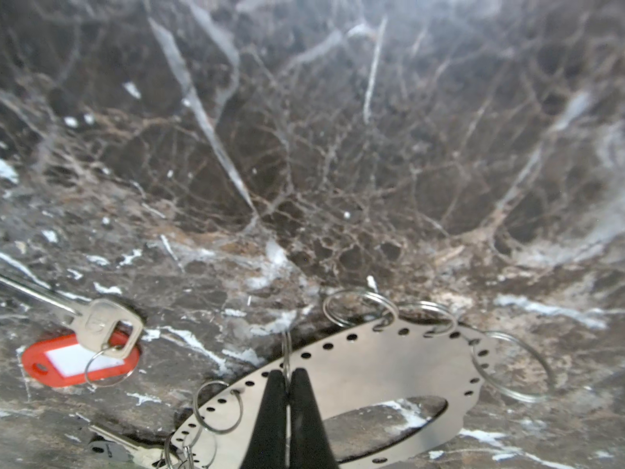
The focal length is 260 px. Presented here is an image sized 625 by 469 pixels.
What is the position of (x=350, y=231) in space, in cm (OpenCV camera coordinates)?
(1.1, -0.1, 8.0)

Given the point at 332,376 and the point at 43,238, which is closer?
the point at 43,238

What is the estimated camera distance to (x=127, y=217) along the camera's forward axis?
7.2 cm

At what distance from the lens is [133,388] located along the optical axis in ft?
0.375

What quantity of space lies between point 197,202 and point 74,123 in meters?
0.033

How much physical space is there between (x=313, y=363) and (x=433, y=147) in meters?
0.083

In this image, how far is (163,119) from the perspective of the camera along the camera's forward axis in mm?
60

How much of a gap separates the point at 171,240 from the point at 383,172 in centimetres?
6.4

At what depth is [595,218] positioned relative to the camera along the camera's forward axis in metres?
0.084

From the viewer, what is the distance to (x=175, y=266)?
3.20 inches

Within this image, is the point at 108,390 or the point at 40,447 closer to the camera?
the point at 108,390

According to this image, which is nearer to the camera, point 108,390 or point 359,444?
point 108,390

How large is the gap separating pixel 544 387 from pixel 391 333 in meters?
0.084

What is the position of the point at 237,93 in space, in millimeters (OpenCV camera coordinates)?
(-17, -30, 59)

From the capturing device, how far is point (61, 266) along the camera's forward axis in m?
0.078

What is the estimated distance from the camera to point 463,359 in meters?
0.114

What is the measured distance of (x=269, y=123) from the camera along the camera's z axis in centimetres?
6.3

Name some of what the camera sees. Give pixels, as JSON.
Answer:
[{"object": "upright split ring", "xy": [284, 353]}]
